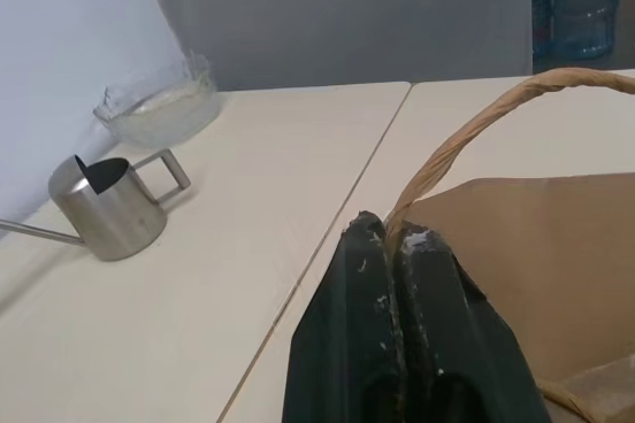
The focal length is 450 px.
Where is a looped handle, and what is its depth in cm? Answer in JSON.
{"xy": [440, 162], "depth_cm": 9.5}
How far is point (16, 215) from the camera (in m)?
0.54
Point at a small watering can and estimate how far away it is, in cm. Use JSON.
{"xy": [105, 198], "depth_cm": 39.2}
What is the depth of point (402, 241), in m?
0.08
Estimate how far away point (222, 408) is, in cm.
27.1
